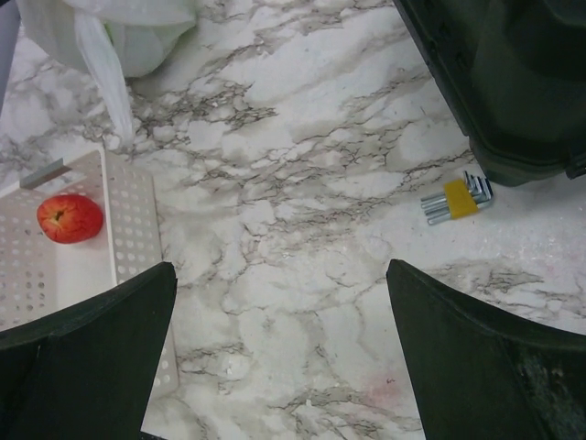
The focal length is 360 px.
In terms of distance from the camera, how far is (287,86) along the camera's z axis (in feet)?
1.362

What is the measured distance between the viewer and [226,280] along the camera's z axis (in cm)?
40.2

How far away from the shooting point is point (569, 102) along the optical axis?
162 mm

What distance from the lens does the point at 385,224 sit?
1.139ft

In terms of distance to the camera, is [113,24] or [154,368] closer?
[154,368]

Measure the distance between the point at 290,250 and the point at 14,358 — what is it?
32.0 centimetres

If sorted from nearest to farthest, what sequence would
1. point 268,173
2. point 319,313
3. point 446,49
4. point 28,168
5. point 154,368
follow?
point 154,368
point 446,49
point 319,313
point 268,173
point 28,168

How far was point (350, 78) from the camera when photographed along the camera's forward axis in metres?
0.387

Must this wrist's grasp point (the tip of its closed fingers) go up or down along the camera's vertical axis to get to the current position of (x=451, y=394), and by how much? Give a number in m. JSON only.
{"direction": "down", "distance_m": 0.023}

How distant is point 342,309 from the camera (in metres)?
0.349

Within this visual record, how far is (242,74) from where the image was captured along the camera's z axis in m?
0.443

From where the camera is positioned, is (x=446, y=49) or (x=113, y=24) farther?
(x=113, y=24)

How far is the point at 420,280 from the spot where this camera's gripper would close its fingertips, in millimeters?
58

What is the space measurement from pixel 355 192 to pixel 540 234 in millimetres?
164

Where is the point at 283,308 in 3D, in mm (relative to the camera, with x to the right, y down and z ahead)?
(-13, 89, 372)

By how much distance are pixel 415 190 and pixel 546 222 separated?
0.110 m

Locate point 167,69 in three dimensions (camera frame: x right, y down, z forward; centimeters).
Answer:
(-17.8, -21.1, 49.3)

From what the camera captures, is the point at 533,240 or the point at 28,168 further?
the point at 28,168

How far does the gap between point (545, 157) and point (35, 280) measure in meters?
0.580

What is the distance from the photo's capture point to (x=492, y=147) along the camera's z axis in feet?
0.726

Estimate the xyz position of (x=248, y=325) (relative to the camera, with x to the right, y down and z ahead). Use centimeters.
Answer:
(-5.0, 11.1, 38.3)

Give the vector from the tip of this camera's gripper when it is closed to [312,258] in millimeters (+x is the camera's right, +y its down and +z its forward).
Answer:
(24, 17, 220)

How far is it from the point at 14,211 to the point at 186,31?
335 millimetres

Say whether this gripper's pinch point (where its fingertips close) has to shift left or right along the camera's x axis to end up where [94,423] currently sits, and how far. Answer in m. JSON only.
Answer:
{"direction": "left", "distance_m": 0.043}

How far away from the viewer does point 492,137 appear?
218mm

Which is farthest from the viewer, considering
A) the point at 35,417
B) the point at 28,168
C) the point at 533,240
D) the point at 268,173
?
the point at 28,168

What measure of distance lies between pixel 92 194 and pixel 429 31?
1.477 ft
